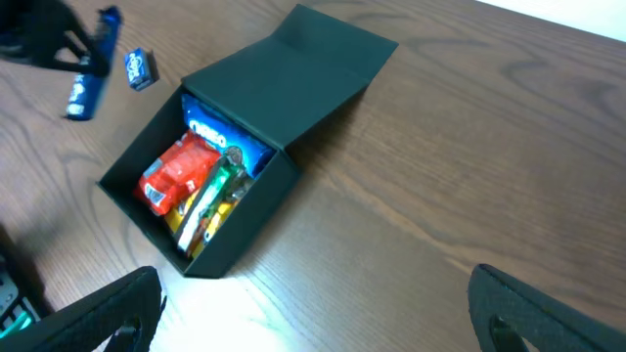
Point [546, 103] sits 38.9 centimeters from the camera.
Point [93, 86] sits 34.9 centimeters from the camera.
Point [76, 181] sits 54.3 centimeters from the camera.
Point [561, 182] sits 35.6 centimeters from the camera.
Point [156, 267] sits 44.9 centimeters from the camera.
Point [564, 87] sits 39.0 centimeters from the camera.
